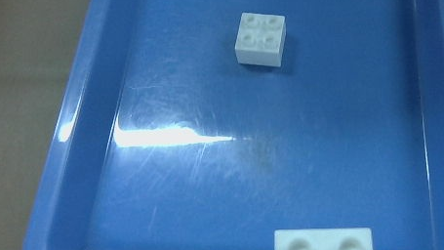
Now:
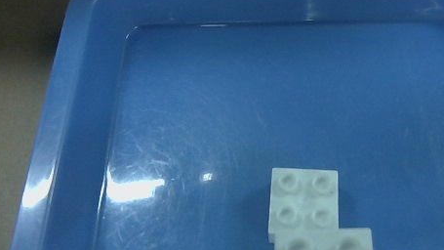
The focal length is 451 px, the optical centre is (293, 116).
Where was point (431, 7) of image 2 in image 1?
out of view
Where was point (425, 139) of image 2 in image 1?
[356, 7]
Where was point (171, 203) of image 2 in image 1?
[179, 38]
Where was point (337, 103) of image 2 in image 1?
out of view
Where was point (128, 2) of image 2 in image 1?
out of view
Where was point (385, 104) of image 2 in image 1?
out of view
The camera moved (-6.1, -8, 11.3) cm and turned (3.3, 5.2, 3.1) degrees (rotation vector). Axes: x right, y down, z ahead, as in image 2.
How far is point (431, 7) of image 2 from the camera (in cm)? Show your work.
Same point in image 1: out of view, so can't triangulate
Depth by eye ~ 28.6 cm
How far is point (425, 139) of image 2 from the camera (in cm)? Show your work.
Same point in image 1: (356, 7)
Lens distortion: small
Corrected for the turn = (356, 7) rotated by (-3.3, -5.2, -3.1) degrees = (309, 33)
Disparity in x = 309 - 425 = -116 px
Pixels from centre = 309 - 293 = 16 px
Depth = (focal length * move right - pixels from centre * move ahead) / disparity = (451 * (-6.1) - 16 * 11.3) / (-116) = (-2751.1 - 180.8) / (-116) = -2931.9 / (-116) = 25.3 cm
